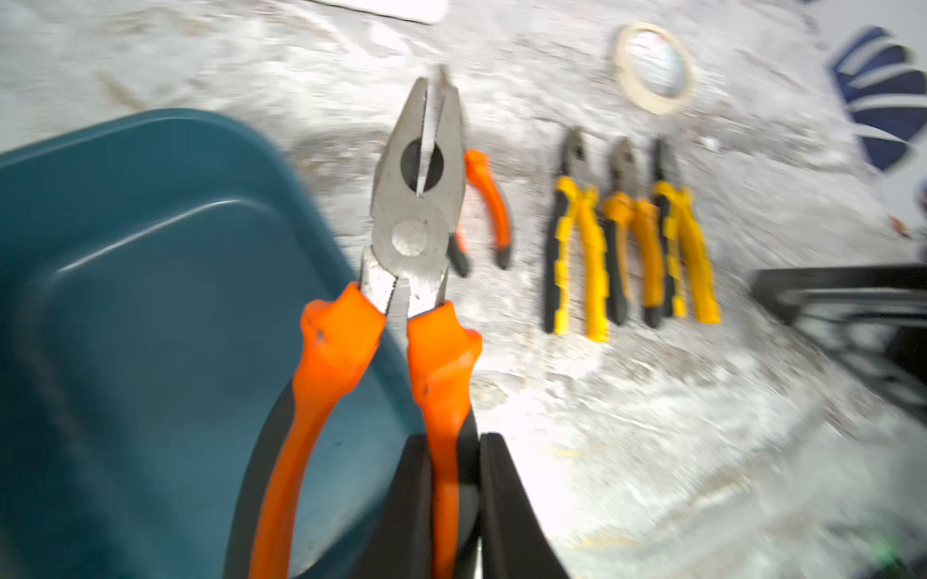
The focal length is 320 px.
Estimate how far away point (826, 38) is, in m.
0.495
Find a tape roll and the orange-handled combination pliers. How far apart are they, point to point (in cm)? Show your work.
Tape roll: pixel (654, 103), depth ≈ 34.4 cm
Orange-handled combination pliers: pixel (343, 326), depth ≈ 8.1 cm
Offset in the image plane ≈ 30.0 cm
Depth offset = 34.4 - 8.1 = 26.3 cm
Distance = √(offset in the image plane² + depth offset²) = √(30.0² + 26.3²) = 39.9 cm
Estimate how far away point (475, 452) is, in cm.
7.9
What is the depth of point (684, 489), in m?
0.252
